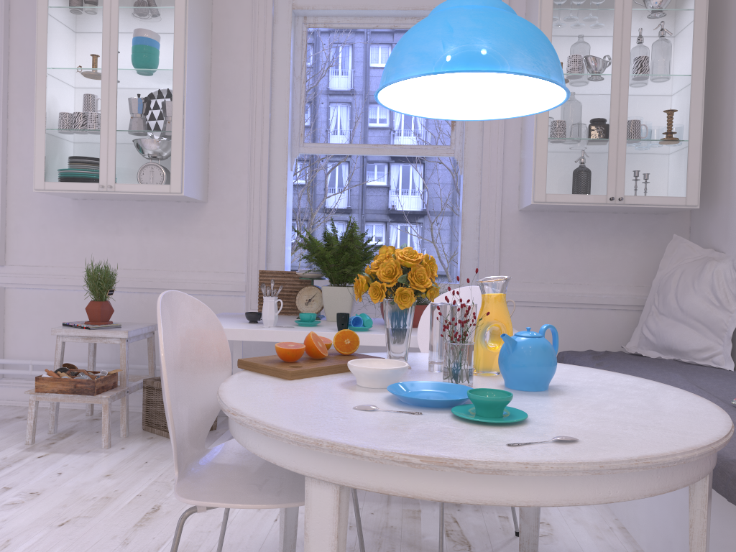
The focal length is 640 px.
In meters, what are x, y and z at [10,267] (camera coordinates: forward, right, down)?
(3.82, -2.14, -0.05)

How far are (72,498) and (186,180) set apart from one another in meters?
1.67

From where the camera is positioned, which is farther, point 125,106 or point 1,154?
point 1,154

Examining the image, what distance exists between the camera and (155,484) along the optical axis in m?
2.56

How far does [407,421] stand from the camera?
1.19m

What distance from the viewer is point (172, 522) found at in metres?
2.21

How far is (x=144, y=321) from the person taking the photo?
3.77 metres

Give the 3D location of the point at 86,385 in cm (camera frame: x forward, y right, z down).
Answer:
(298, -131, 51)

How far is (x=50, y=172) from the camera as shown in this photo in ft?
11.1

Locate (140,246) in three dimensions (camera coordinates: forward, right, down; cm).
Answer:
(376, -134, -17)

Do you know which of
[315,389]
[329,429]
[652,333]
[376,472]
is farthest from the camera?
[652,333]

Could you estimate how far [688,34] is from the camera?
124 inches

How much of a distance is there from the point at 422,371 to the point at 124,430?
6.78ft

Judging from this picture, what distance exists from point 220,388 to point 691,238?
9.87ft

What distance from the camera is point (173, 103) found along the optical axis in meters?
3.33

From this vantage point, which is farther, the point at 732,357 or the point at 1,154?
the point at 1,154

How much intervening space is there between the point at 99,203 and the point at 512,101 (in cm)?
267

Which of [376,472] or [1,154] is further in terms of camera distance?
[1,154]

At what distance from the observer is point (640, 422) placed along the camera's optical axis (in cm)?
123

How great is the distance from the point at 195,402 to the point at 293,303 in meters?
1.83

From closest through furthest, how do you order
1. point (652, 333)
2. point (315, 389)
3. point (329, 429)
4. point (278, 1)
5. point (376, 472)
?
point (376, 472)
point (329, 429)
point (315, 389)
point (652, 333)
point (278, 1)

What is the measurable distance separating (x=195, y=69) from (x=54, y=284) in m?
1.53

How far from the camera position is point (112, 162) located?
336cm
